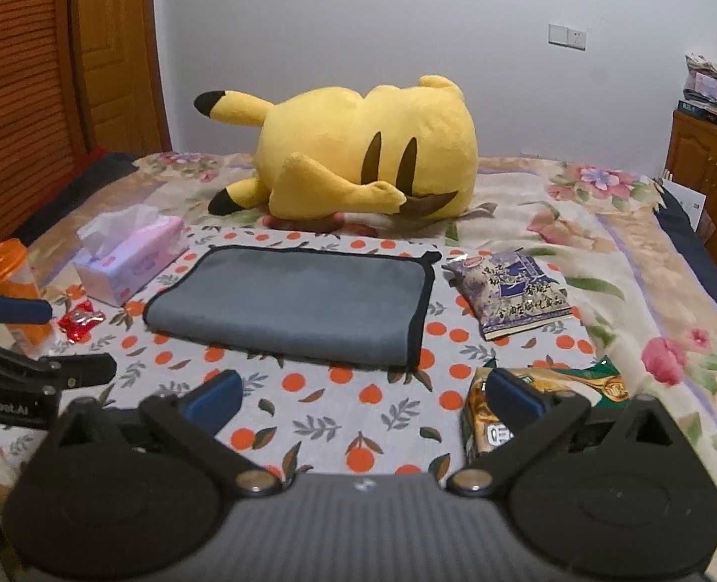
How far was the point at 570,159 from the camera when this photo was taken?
1.39 metres

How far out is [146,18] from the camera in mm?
1271

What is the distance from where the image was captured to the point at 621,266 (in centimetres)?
47.3

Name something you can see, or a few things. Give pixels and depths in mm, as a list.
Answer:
- purple snack bag (511, 292): 370 mm
- green-yellow snack bag (574, 381): 251 mm

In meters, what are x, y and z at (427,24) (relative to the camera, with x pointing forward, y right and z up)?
(1.217, 0.278, 1.103)

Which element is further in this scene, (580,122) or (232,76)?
(232,76)

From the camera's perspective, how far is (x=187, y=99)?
1.63 metres

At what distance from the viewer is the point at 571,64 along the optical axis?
45.17 inches

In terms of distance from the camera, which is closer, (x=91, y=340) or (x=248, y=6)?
(x=91, y=340)

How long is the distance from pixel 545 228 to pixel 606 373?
387 mm

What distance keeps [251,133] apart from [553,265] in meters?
1.64

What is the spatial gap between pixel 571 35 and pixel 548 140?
1.679 ft

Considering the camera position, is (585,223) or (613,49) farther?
(613,49)

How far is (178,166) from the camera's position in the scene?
87.4 cm

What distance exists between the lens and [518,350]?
1.115 ft

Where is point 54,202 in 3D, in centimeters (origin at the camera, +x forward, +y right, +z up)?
(64.9, -73.8, 21.2)

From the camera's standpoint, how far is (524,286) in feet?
1.24

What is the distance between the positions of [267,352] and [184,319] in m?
0.10
